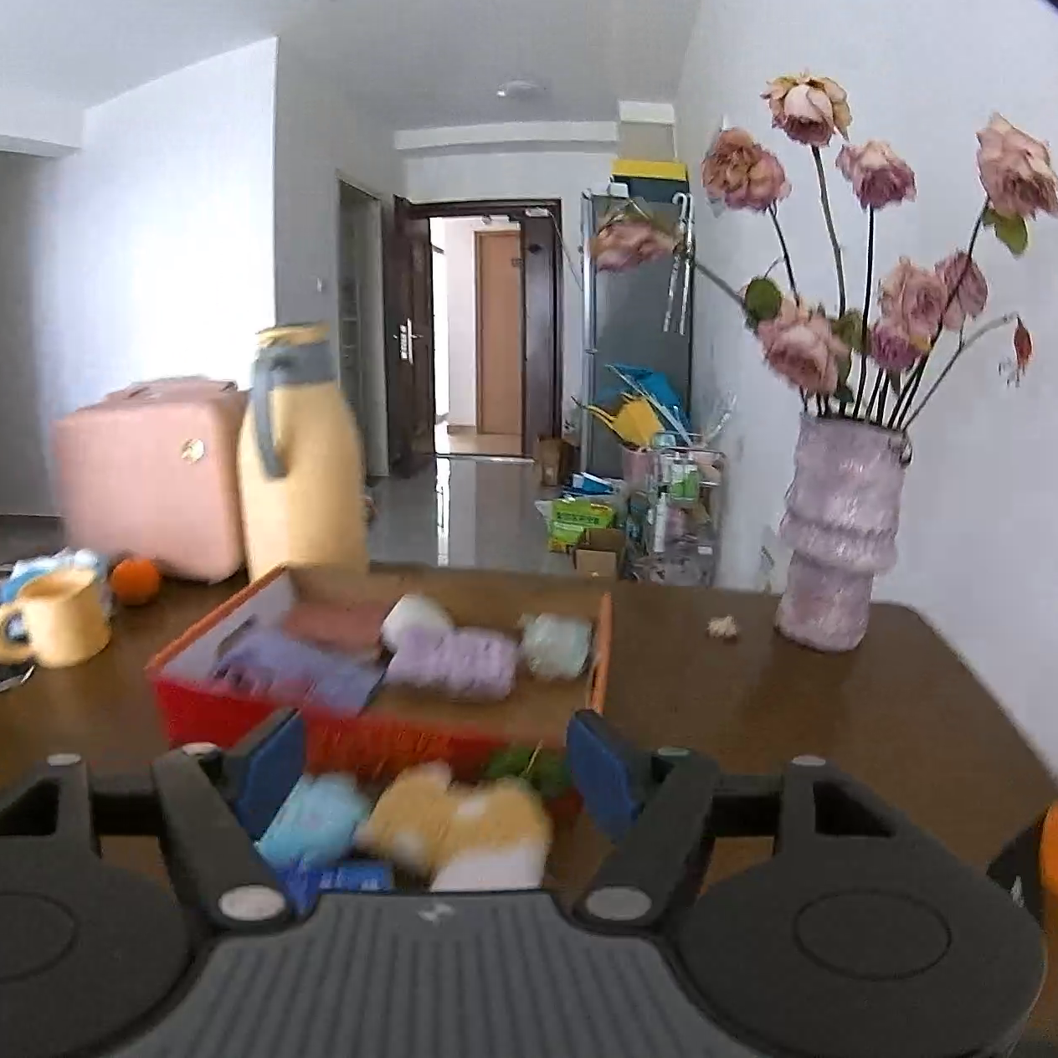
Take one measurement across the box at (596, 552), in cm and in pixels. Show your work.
Actual size ≈ 19.9 cm
Edges: (574, 550), (625, 555)
Size in pixels = sqrt((625 - 574)^2 + (555 - 550)^2) = 51 px
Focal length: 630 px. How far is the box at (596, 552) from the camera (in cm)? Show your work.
Distance = focal length * actual size / size in pixels = 630 * 19.9 / 51 = 245.8 cm
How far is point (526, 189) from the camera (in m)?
4.128
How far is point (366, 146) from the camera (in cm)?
347.6
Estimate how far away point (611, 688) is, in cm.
53.9
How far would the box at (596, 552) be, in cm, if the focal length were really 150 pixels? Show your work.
Distance = focal length * actual size / size in pixels = 150 * 19.9 / 51 = 58.5 cm
